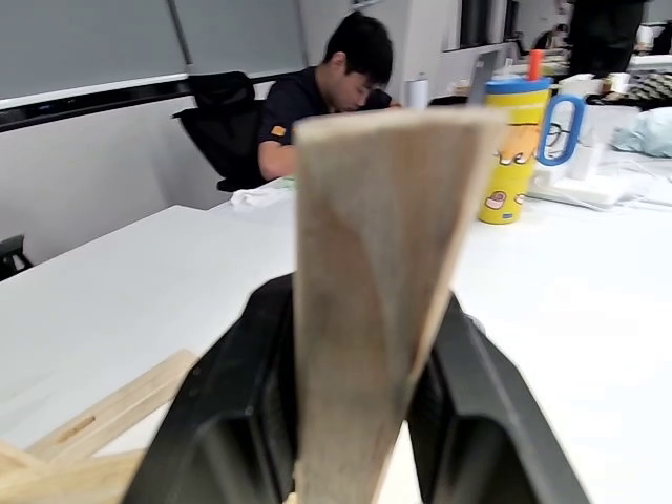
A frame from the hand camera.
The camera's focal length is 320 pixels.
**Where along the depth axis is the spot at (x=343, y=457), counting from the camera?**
7.2 cm

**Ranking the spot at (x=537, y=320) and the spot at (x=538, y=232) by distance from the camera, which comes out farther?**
the spot at (x=538, y=232)

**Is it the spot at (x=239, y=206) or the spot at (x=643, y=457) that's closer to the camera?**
the spot at (x=643, y=457)

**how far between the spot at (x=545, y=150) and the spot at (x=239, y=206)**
59.5 cm

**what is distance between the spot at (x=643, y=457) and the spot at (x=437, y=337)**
26.7 cm

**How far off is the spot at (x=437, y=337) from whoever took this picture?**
6.2 cm

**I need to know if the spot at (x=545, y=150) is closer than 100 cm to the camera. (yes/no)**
yes

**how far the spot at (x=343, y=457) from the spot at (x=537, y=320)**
32.7 cm

